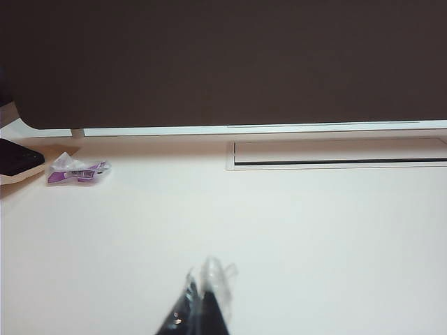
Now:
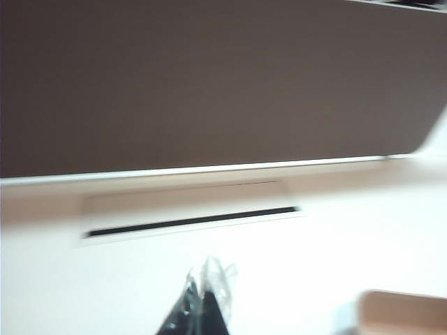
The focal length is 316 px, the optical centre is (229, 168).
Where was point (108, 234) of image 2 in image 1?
[249, 165]
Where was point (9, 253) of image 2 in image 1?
[169, 170]
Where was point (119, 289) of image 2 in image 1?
[262, 199]
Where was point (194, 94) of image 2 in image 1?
[335, 33]
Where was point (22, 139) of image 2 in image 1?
[184, 84]
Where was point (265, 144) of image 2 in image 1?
[411, 94]
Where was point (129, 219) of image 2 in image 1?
[267, 157]
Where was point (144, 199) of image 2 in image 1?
[281, 146]
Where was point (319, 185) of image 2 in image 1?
out of view
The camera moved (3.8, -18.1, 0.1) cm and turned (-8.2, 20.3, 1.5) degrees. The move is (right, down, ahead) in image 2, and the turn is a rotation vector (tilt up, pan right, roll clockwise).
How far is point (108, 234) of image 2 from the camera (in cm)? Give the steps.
In image 1: (249, 165)
Lens distortion: small
With the camera's turn undone = (249, 165) rotated by (8.2, -20.3, -1.5) degrees = (133, 119)
Parallax in y = 119 - 234 = -115 px
Pixels from centre = 119 - 168 = -49 px
Depth = (focal length * move down - pixels from centre * move ahead) / parallax = (316 * (-18.1) - (-49) * 0.1) / (-115) = (-5719.6 - (-4.9)) / (-115) = -5714.7 / (-115) = 49.7 cm
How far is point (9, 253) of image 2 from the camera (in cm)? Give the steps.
In image 1: (169, 170)
Lens distortion: small
With the camera's turn undone = (169, 170) rotated by (8.2, -20.3, -1.5) degrees = (37, 124)
Parallax in y = 124 - 253 = -129 px
Pixels from centre = 124 - 168 = -44 px
Depth = (focal length * move down - pixels from centre * move ahead) / parallax = (316 * (-18.1) - (-44) * 0.1) / (-129) = (-5719.6 - (-4.4)) / (-129) = -5715.2 / (-129) = 44.3 cm
